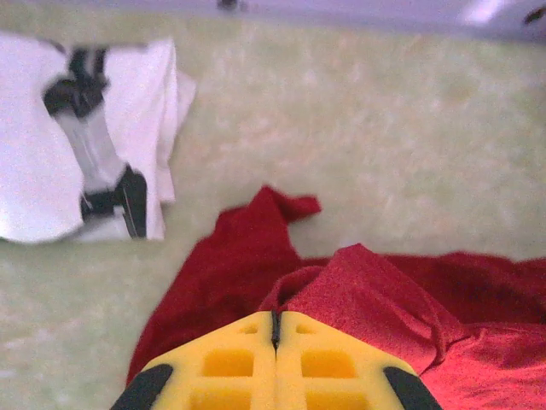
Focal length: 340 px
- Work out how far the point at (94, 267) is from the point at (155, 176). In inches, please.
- ~4.3 in
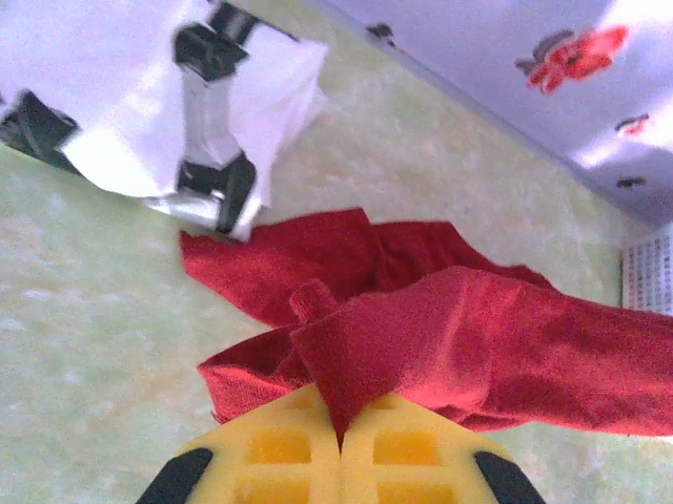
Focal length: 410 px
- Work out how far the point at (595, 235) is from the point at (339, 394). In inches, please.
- ~27.2 in
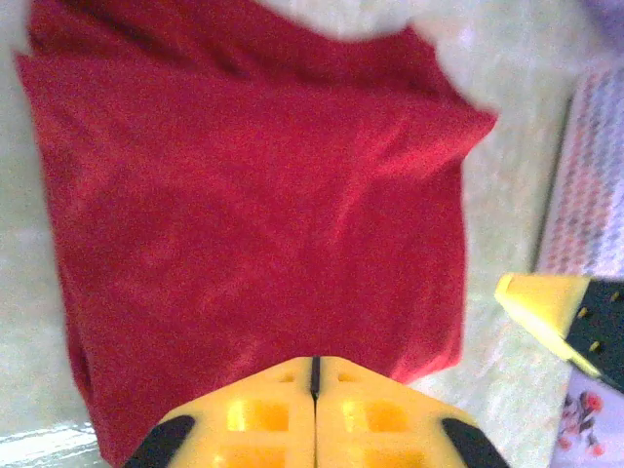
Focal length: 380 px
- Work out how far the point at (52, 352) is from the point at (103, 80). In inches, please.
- ~4.5 in
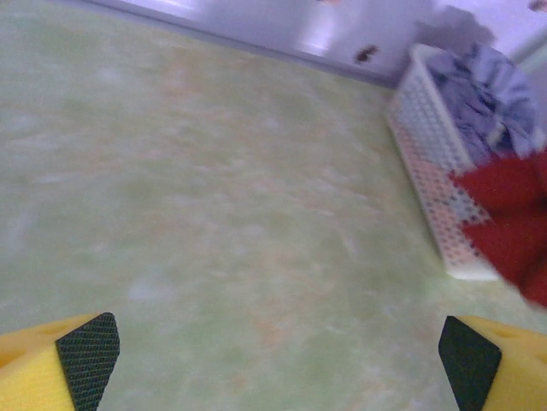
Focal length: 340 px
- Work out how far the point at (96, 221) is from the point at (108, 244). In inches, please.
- ~0.9 in
